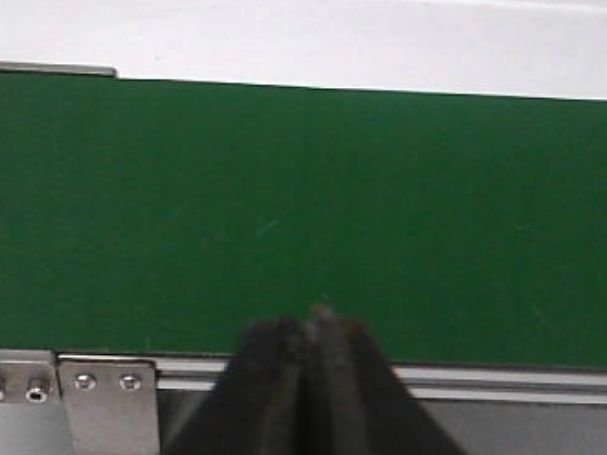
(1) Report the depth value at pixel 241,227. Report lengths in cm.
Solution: 36.1 cm.
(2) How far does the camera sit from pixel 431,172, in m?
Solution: 0.390 m.
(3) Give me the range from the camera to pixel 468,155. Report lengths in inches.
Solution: 15.7 in.
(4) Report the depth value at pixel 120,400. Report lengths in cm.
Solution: 33.4 cm.
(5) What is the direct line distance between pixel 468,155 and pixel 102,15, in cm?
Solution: 27.3 cm.
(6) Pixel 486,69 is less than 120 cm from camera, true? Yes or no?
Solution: Yes.
